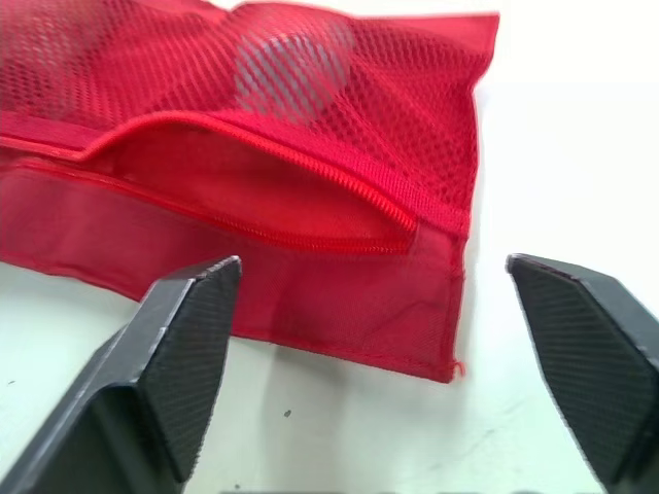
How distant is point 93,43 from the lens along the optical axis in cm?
16.1

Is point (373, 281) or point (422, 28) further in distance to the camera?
point (422, 28)

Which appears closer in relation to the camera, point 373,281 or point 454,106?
point 373,281

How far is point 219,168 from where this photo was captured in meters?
0.13

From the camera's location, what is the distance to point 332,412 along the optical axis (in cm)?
11.0

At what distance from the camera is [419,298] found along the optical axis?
10.8cm

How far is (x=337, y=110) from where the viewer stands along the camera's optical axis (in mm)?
140

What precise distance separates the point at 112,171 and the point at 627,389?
0.14 meters

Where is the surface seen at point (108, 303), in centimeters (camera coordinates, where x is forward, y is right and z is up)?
(11.9, -6.6, -1.7)

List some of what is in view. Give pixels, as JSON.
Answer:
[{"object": "zip", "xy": [309, 202]}]

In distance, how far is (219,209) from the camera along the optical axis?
125mm

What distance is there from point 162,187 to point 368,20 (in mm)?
114

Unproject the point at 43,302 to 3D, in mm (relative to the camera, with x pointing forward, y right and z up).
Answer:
(126, -91, -18)

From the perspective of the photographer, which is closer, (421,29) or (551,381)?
(551,381)

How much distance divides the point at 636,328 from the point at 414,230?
0.06 metres

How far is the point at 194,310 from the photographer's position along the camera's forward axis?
0.07 meters

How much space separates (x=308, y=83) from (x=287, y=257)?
0.06 m

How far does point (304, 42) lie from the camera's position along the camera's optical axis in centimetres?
14.8
